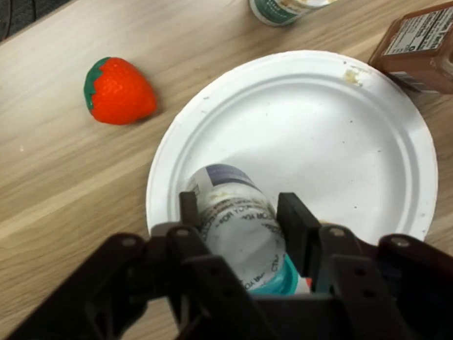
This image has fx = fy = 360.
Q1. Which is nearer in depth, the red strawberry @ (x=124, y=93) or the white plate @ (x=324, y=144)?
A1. Should be the red strawberry.

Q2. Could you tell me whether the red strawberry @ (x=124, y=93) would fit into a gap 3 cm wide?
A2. No

